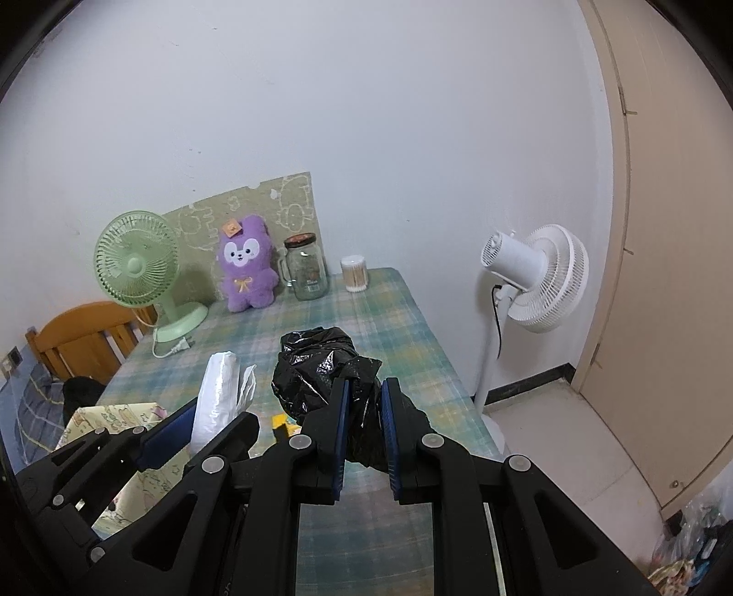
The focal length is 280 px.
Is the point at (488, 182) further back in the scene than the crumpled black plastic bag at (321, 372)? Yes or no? Yes.
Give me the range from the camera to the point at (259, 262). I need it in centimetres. Somewhere near 61.2cm.
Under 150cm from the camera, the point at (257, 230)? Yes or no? Yes.
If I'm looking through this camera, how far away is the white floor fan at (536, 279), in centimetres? I'd say 59.0cm.
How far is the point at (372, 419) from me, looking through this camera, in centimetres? I'd estimate 12.2cm.
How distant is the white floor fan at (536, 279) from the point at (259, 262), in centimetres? It's about 65.9cm.
